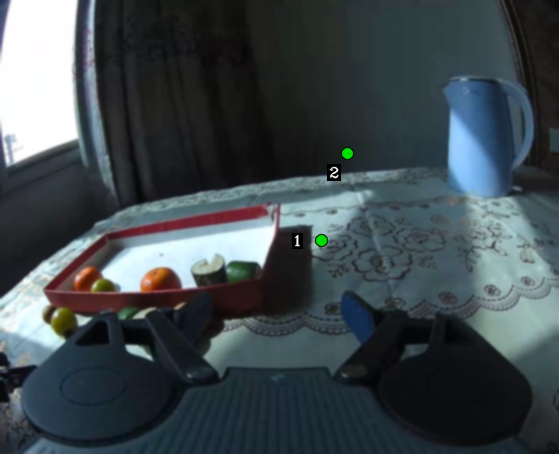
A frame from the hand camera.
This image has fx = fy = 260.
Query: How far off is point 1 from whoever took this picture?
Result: 331 mm
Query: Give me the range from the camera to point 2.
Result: 1190 mm
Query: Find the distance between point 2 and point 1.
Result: 985 mm
